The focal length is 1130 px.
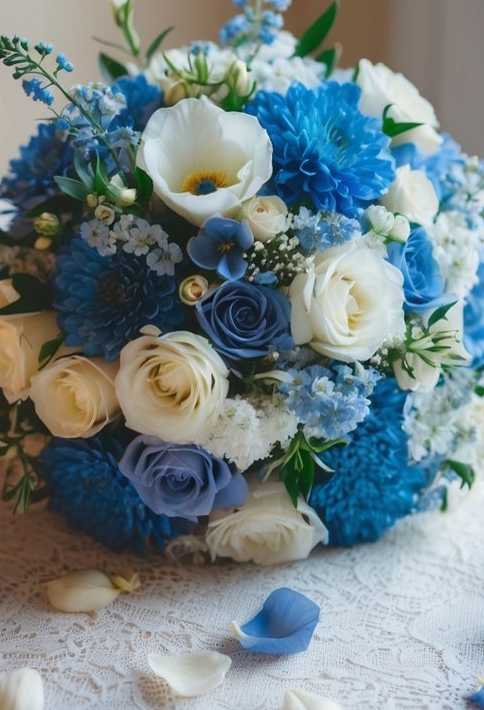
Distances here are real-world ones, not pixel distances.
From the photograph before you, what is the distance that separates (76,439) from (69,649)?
168 millimetres

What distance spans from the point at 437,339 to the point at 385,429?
0.29 feet

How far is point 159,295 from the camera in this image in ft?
2.81

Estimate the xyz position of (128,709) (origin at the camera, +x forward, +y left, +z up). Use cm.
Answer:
(77, 8, -24)

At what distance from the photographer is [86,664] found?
2.69 feet

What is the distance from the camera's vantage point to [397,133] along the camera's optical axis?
3.21 feet

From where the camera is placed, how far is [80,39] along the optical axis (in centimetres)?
294

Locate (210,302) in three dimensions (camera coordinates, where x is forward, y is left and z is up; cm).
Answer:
(85, 2, 4)

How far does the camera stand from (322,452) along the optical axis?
0.91 meters

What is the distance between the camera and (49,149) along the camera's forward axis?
967 mm

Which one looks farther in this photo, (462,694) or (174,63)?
(174,63)

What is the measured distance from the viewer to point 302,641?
83cm

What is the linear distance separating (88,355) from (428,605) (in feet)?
1.09

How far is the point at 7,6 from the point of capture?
2812mm

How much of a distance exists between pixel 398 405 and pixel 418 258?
122mm

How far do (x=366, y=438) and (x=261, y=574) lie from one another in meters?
0.14

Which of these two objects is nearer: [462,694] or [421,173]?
[462,694]

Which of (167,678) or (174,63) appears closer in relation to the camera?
(167,678)

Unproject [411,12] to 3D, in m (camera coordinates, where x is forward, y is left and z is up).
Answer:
(2.87, -0.43, 0.88)

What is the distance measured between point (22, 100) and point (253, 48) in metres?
2.02

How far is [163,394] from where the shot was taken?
839 millimetres
